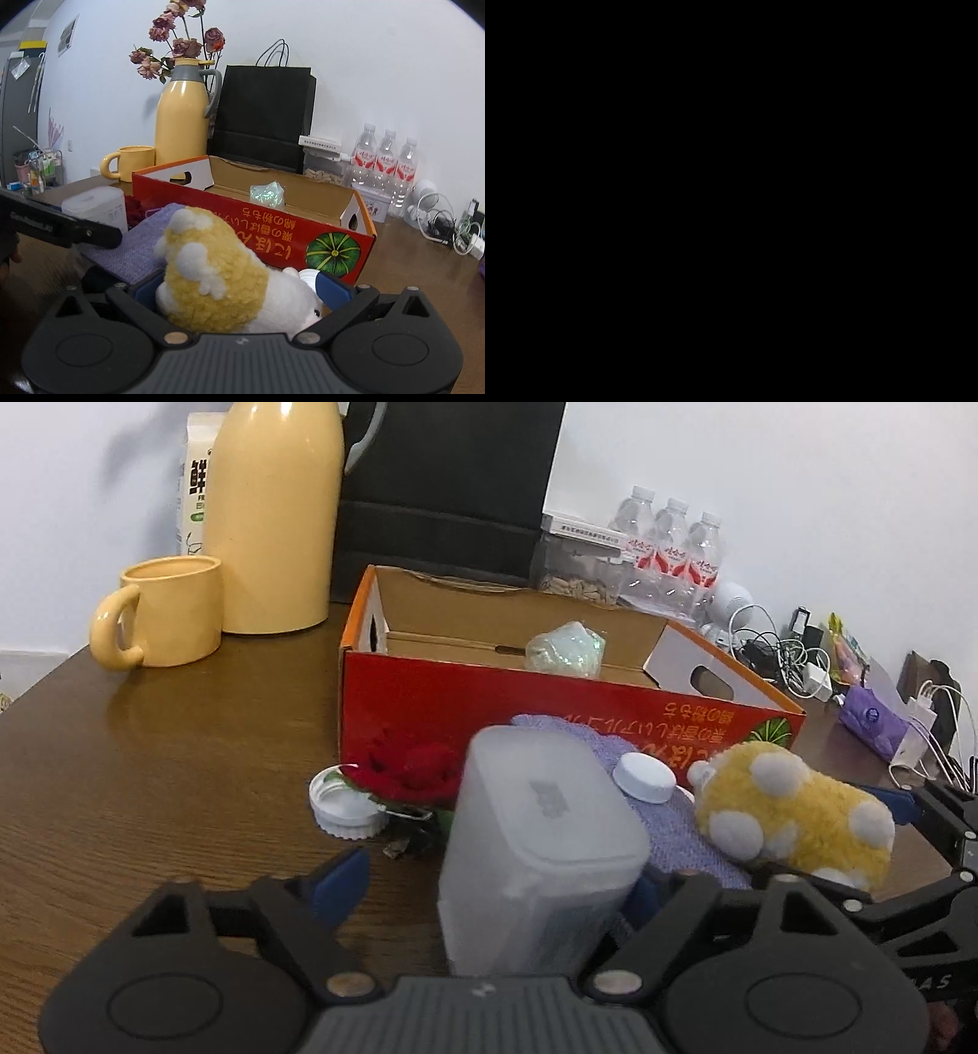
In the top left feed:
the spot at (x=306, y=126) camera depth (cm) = 54.0
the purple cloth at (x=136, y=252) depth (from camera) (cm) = 17.3
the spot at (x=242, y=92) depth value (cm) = 54.8
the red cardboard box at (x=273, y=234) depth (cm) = 24.5
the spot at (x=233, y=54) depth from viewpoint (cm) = 60.9
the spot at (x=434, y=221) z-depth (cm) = 47.1
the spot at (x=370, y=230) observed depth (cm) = 22.2
